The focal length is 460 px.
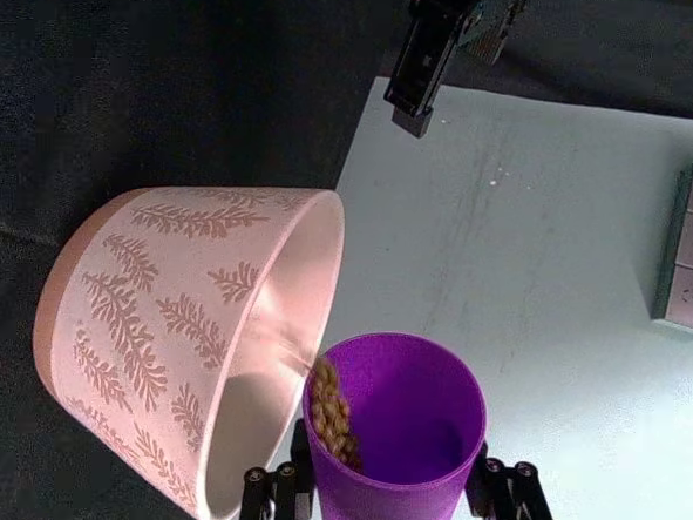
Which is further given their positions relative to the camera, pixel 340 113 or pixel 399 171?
pixel 399 171

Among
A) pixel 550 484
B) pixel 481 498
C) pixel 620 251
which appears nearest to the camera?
pixel 481 498

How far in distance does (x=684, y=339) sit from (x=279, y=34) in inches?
29.84

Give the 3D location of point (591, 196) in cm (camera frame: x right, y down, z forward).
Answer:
(41.1, -10.6, 76.5)

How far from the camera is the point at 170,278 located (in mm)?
140

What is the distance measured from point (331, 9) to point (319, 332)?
0.781ft

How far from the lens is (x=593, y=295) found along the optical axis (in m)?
0.73

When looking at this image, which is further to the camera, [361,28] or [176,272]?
[361,28]

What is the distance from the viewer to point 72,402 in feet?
0.52

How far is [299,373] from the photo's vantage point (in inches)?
9.85

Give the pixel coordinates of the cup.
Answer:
(395, 429)

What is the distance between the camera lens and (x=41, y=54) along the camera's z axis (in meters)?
0.13

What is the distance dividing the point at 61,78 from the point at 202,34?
7.7 centimetres

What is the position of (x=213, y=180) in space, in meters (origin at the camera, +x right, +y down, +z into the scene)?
(-0.071, -0.043, 0.249)

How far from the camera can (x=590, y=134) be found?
30.93 inches

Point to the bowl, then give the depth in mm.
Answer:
(191, 336), 131 mm

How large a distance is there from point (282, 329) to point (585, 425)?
25.20 inches

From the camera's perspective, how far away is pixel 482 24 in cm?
20.2

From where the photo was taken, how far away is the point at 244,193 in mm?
168
